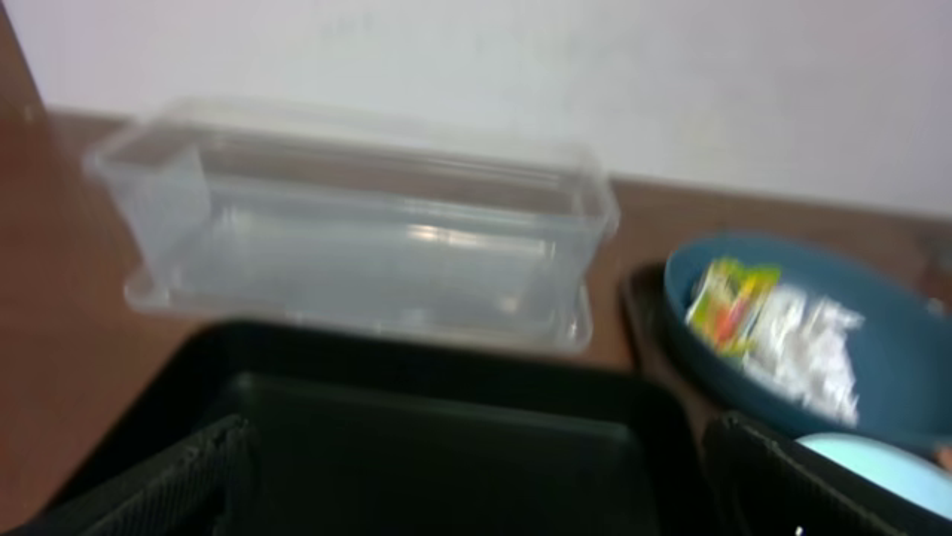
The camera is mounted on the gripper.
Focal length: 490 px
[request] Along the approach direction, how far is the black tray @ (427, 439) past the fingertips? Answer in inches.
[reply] The black tray @ (427, 439) is 5.0 in ahead.
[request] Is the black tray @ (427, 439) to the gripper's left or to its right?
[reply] Confirmed: left.
